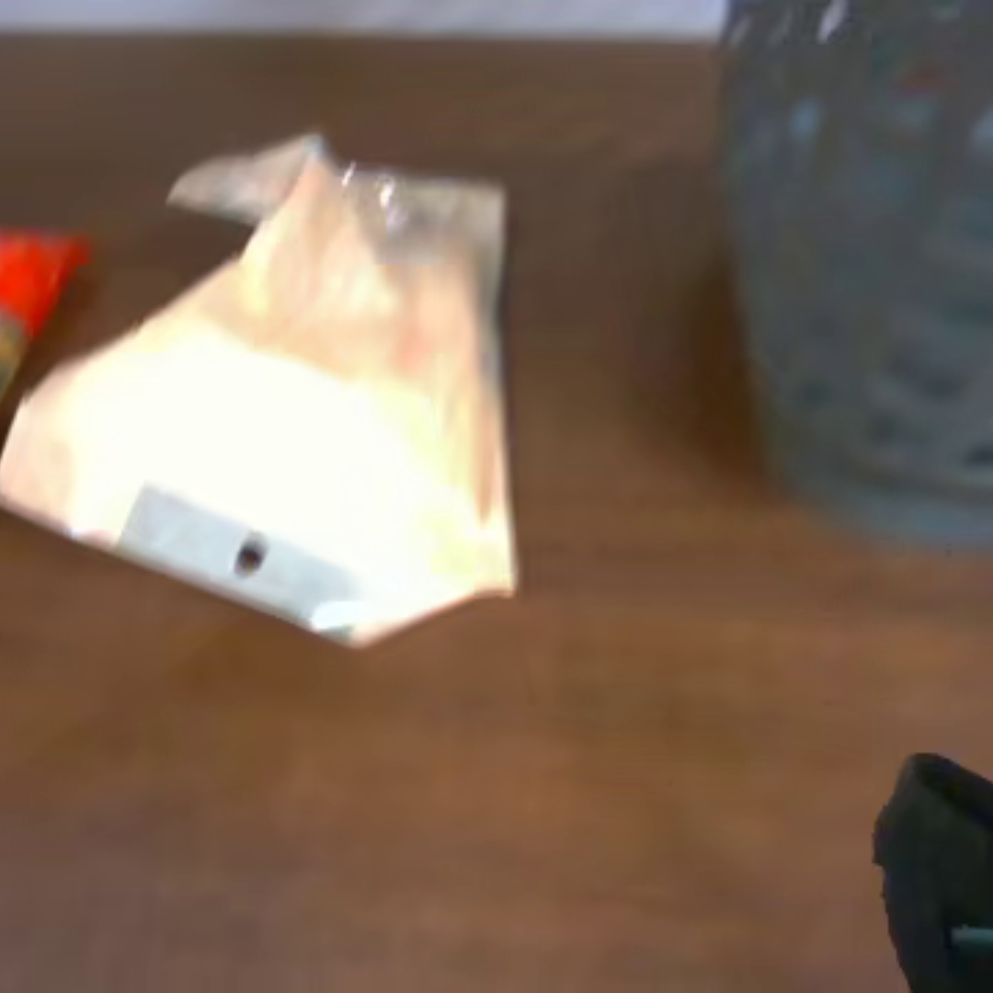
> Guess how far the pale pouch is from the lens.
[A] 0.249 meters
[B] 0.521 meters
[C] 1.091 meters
A
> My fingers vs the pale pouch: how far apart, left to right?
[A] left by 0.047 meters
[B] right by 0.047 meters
A
